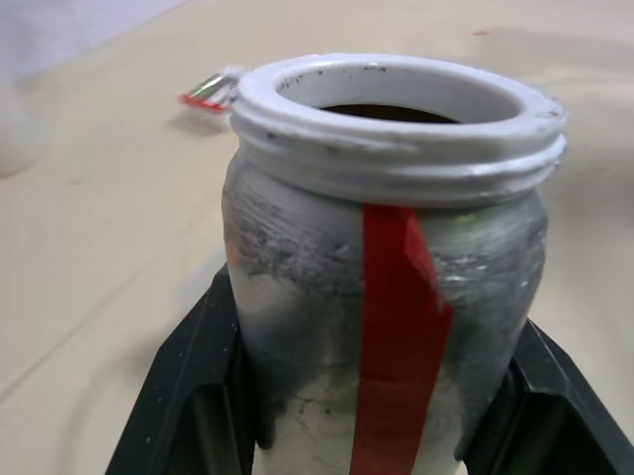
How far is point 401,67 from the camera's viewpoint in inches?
2.57

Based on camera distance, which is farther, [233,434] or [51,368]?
[51,368]

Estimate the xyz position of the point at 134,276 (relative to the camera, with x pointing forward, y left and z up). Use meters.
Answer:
(0.303, 0.136, -0.029)

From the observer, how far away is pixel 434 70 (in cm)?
6.4

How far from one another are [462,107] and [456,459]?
0.058 m

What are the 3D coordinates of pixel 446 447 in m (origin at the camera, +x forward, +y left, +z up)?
(0.063, -0.020, -0.033)

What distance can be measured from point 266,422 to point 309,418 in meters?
0.010

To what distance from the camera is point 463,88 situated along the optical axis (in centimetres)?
6.3

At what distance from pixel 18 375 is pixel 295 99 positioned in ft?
0.973

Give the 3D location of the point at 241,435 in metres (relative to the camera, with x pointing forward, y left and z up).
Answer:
(0.065, 0.012, -0.032)

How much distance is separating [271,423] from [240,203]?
3.6 centimetres

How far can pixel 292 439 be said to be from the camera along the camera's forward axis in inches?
2.56

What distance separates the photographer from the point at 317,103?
65 mm

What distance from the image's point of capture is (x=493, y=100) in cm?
6.1

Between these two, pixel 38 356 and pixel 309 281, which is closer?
pixel 309 281

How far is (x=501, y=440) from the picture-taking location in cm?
6.2

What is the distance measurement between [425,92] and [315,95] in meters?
0.018

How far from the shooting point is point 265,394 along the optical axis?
0.064 meters

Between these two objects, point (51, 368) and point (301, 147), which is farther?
point (51, 368)

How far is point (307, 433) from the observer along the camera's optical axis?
6.3cm
